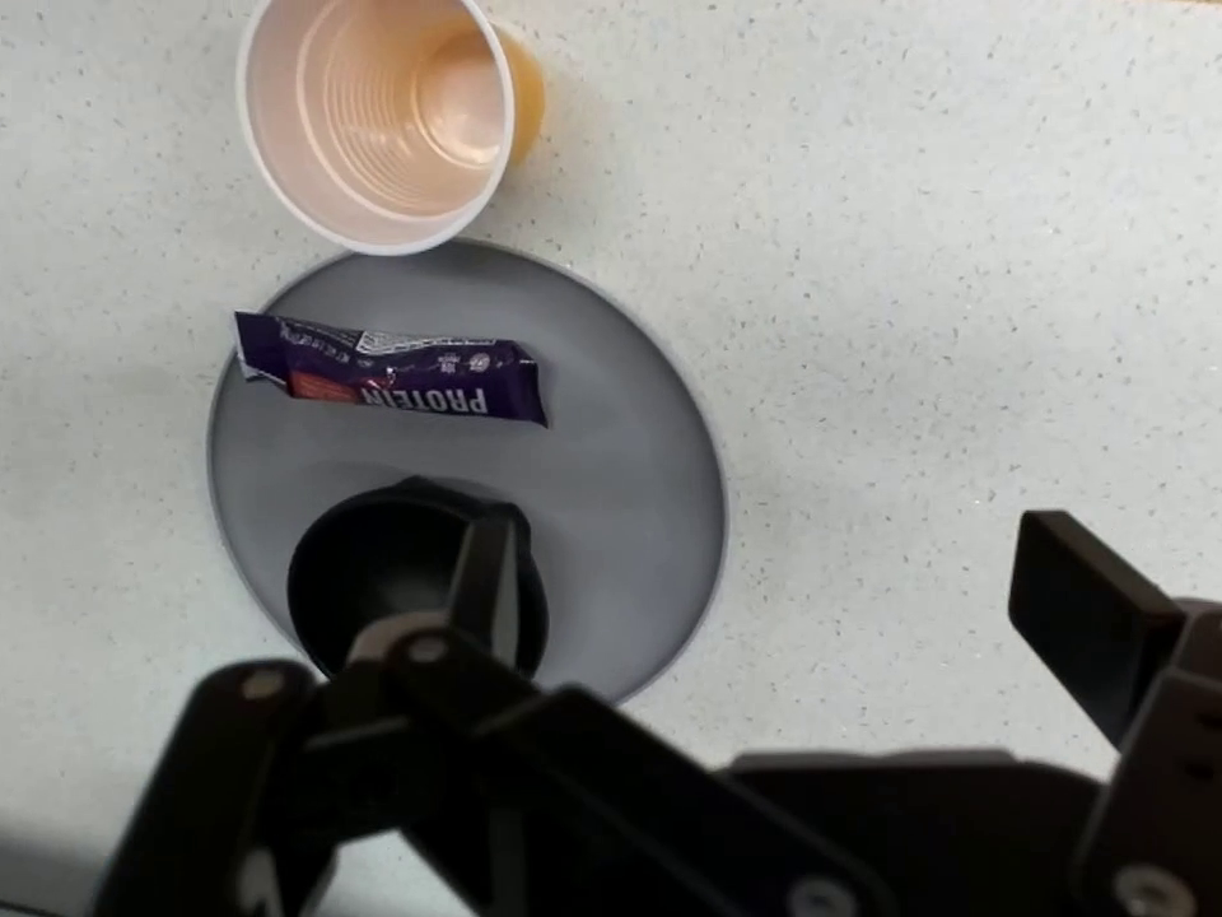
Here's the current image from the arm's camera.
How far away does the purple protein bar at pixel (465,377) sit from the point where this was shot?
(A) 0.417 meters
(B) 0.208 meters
A
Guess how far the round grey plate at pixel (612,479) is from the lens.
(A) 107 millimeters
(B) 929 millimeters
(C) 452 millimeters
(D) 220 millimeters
C
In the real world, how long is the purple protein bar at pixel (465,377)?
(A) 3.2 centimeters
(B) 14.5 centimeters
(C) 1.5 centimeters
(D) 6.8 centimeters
B
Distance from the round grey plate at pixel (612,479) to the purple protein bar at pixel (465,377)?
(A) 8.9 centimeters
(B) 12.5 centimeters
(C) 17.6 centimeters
A
